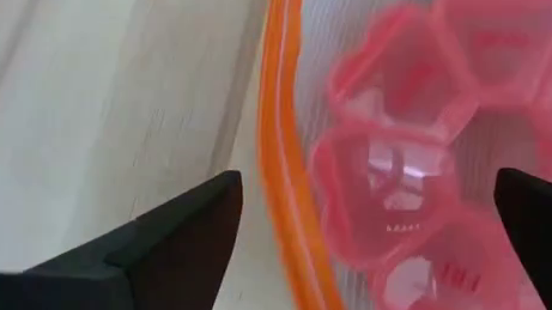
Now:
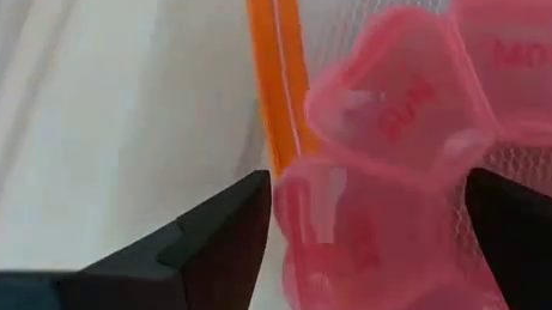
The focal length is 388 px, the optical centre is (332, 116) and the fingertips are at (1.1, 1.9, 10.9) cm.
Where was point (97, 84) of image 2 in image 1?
[73, 61]
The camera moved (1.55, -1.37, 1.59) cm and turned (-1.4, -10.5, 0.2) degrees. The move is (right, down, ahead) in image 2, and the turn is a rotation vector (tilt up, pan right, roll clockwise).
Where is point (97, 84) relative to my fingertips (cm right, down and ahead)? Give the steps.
Match in image 1: (73, 61)
Lens distortion: small
Without the rotation = (73, 61) rotated by (1.4, 10.5, -0.2) degrees = (165, 58)
Shift in x = 165 - 97 = 68 px
Pixels from centre = 165 - 332 = -167 px
Depth = (focal length × move right - pixels from centre × move ahead) / shift = (388 × 1.55 - (-167) × 1.59) / 68 = (601.4 - (-265.53)) / 68 = 866.93 / 68 = 12.7 cm
Right of the camera = (x - centre x) × depth / focal length = (97 - 332) × 12.7 / 388 = -7.7 cm
Down from the camera = (y - centre y) × depth / focal length = (84 - 116) × 12.7 / 388 = -1.0 cm
From the fingertips = (right, down, depth) - fingertips = (-7.7, -1.0, 12.7) - (1.1, 1.9, 10.9) = (-8.8, -2.9, 1.8) cm
Between the fingers? no
